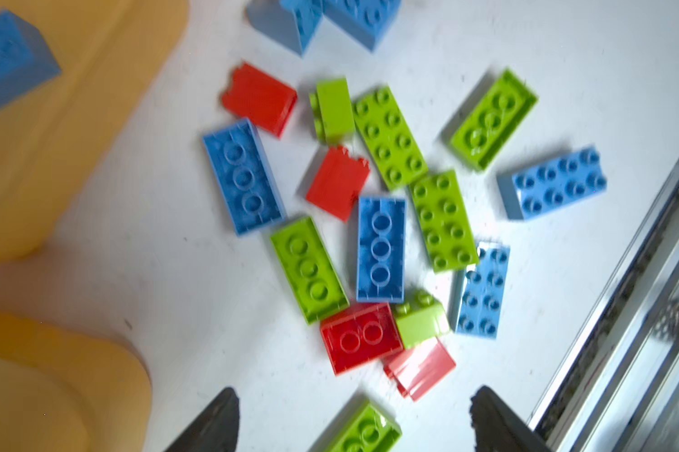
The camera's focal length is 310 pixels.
Q: Can I get the width of the oblong lime green lego at (x=484, y=133)? Give it in mm. No need to be exact. Spell it out.
A: Thirty-one millimetres
Q: Estimate the real-world distance between the green brick at (x=297, y=242) and the blue brick at (x=234, y=146). Give it in mm. No need to be exact. Spell it out.
A: Seventy-one millimetres
Q: Let's figure out how wide the blue brick at (x=234, y=146) is. Give it in mm. No need to be exact. Spell it out.
A: Thirty-four millimetres
